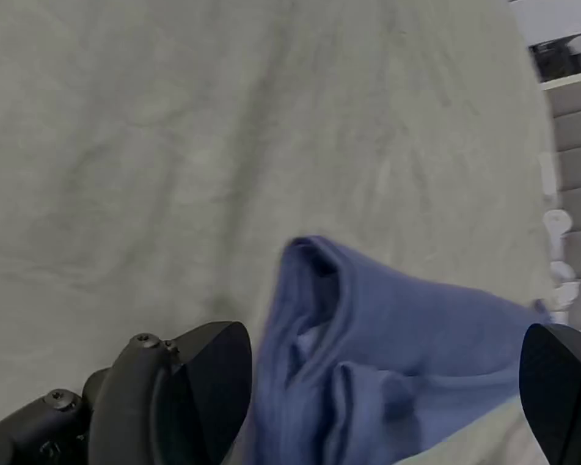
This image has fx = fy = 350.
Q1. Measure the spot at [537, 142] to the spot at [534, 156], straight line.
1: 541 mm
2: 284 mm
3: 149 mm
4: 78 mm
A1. 3

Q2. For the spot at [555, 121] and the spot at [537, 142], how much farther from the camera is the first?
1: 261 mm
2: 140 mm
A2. 2

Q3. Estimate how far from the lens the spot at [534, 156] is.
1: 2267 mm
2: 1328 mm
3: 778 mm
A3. 3

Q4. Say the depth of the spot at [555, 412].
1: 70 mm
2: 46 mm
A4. 1

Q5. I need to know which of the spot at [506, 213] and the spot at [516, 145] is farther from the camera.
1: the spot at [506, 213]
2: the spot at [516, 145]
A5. 2

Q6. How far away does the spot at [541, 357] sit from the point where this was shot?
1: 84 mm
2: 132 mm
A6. 1

